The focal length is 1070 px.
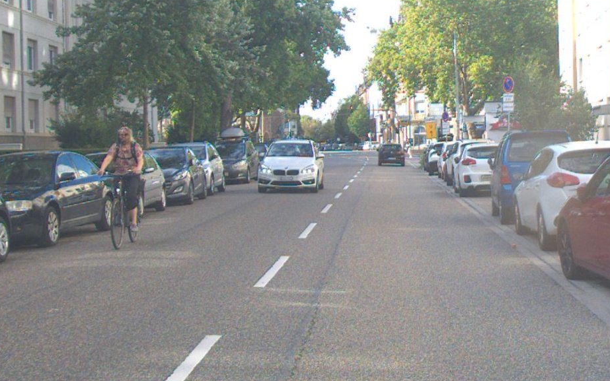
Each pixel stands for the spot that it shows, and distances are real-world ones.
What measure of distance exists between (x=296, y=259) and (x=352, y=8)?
55.2m

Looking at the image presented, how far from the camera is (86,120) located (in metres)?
54.2

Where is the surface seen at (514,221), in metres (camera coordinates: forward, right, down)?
(20.10, 3.99, 0.58)

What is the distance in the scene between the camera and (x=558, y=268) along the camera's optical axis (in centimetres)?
1293

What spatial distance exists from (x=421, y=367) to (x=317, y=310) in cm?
272

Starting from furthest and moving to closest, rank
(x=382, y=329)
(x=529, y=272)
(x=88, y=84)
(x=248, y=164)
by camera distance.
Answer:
(x=88, y=84), (x=248, y=164), (x=529, y=272), (x=382, y=329)

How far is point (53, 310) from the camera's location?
10052 mm

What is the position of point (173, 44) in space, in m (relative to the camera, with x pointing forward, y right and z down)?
(44.07, -5.29, -5.66)

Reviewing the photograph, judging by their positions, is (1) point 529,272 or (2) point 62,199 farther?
(2) point 62,199

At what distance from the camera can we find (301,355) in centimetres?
790

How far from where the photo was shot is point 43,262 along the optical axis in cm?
1480

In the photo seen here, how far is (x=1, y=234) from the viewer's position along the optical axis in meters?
14.8

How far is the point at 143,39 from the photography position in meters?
43.0

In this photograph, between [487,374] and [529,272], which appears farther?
[529,272]

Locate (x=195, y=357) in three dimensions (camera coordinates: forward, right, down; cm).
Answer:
(793, -78, 115)

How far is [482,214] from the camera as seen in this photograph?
22476mm

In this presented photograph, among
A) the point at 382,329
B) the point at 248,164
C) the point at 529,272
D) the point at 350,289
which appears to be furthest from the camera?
the point at 248,164

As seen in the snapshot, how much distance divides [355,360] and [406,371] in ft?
1.69

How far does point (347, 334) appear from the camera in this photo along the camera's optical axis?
890 cm

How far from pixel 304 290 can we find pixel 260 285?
58cm

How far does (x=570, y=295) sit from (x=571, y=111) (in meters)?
43.7

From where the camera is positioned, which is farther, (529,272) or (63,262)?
(63,262)

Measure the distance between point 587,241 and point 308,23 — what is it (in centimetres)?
5531
